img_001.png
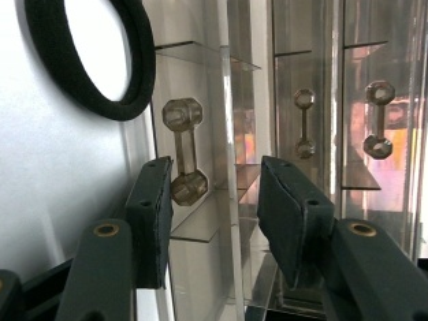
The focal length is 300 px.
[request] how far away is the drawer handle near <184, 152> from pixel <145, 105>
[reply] Straight-line distance, pixel <145, 105> to the drawer handle near <184, 152>: 1.0 in.
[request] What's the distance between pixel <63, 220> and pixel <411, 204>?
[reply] The direct distance between pixel <63, 220> and pixel <411, 204> works out to 6.2 in.
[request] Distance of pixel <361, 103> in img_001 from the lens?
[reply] The distance between the camera and pixel <361, 103> in img_001 comes out to 5.8 in.
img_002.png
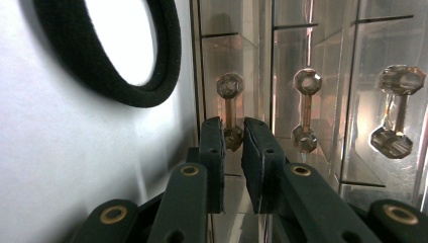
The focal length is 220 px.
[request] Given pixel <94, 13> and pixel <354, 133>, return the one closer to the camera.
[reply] Between pixel <94, 13> and pixel <354, 133>, the one that comes first in depth is pixel <94, 13>.
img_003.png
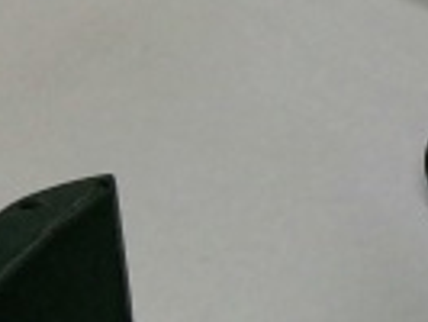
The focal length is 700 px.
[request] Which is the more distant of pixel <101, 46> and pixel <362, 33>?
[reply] Comparing pixel <362, 33> and pixel <101, 46>, the more distant object is pixel <101, 46>.
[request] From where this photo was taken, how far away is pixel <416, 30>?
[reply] The camera sees pixel <416, 30> at a depth of 7.8 in.
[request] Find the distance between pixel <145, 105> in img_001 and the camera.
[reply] The camera is separated from pixel <145, 105> in img_001 by 4.0 in.
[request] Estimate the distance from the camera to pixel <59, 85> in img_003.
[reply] The z-distance from the camera to pixel <59, 85> in img_003 is 9.5 in.
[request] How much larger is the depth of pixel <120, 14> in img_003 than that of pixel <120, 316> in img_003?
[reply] The extra depth of pixel <120, 14> in img_003 over pixel <120, 316> in img_003 is 6.7 in.
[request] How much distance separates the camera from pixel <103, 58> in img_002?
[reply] Pixel <103, 58> in img_002 is at a depth of 1.9 in.
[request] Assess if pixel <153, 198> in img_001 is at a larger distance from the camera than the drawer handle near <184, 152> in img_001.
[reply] nope
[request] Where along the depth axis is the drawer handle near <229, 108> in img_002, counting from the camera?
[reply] The distance between the lens and the drawer handle near <229, 108> in img_002 is 3.7 in.
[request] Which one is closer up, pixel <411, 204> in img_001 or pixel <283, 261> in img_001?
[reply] Comparing how far pixel <411, 204> in img_001 and pixel <283, 261> in img_001 are from the camera, the nearer is pixel <283, 261> in img_001.
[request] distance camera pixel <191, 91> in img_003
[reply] The distance from the camera to pixel <191, 91> in img_003 is 8.5 in.
